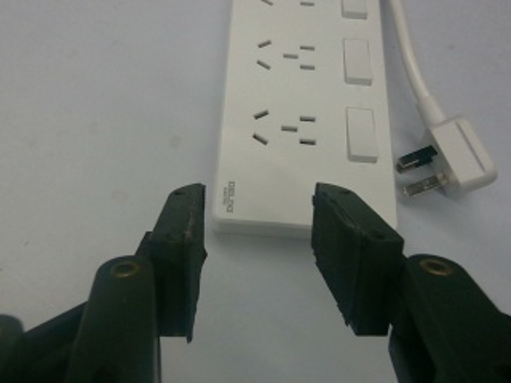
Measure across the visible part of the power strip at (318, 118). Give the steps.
Real size: about 8.4 cm
Opposite edges: (222, 118), (388, 118)
Size in the image = 388 - 222 = 166 px
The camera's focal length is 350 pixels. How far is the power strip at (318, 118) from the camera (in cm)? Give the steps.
Depth = focal length * real size / size in the image = 350 * 8.4 / 166 = 17.7 cm
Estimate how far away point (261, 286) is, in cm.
17.2
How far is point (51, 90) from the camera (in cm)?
20.6
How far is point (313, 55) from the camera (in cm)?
18.7
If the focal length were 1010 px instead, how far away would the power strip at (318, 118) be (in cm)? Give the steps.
Depth = focal length * real size / size in the image = 1010 * 8.4 / 166 = 51.1 cm
